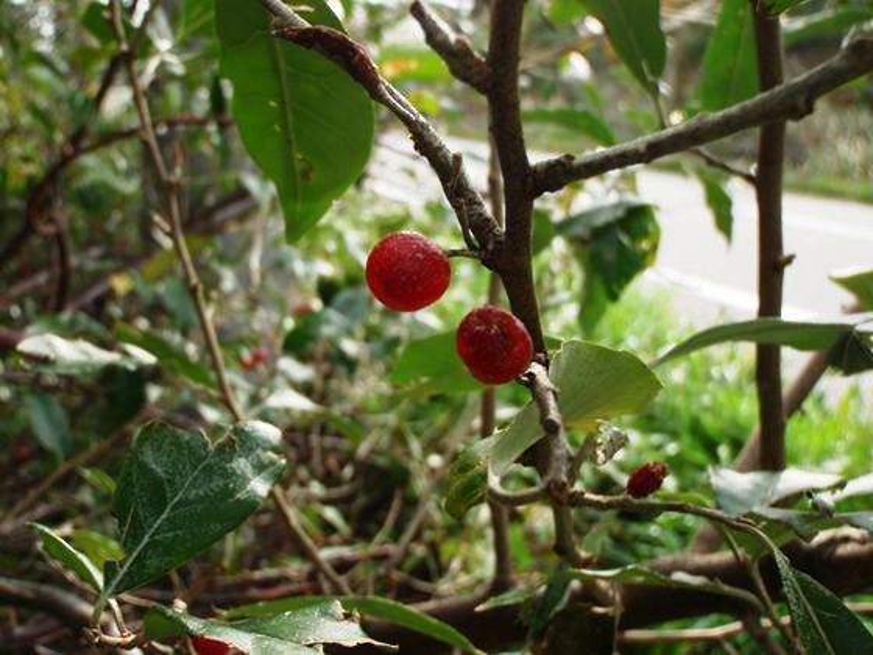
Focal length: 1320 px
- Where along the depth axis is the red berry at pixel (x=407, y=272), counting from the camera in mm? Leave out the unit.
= 124
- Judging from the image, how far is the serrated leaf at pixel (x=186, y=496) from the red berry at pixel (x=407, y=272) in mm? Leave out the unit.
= 37
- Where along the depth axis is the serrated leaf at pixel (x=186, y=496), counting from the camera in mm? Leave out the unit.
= 140
